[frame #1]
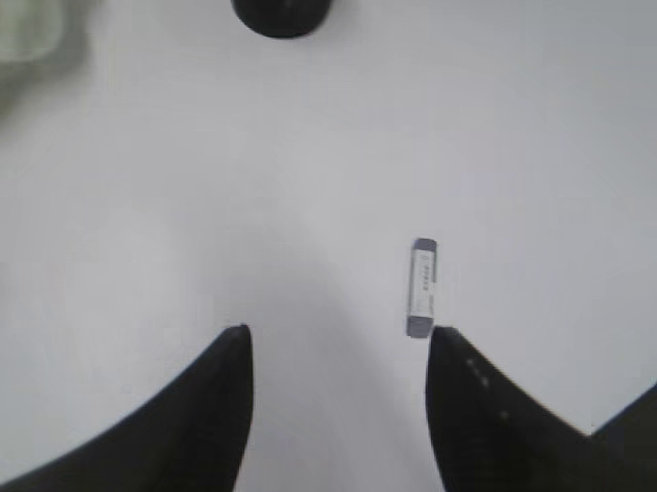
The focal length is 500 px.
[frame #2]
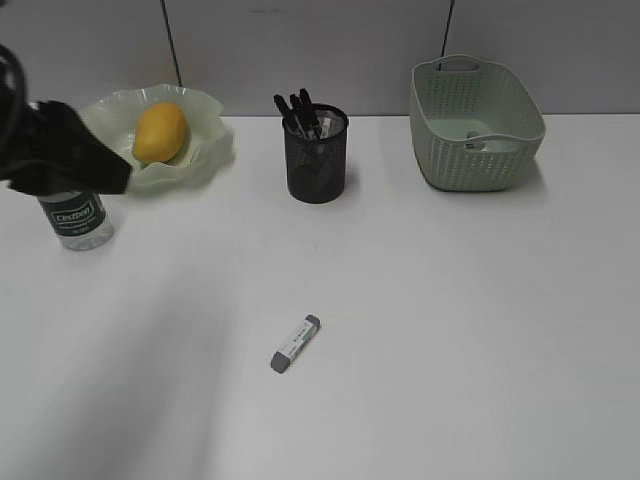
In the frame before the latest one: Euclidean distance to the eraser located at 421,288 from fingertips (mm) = 204
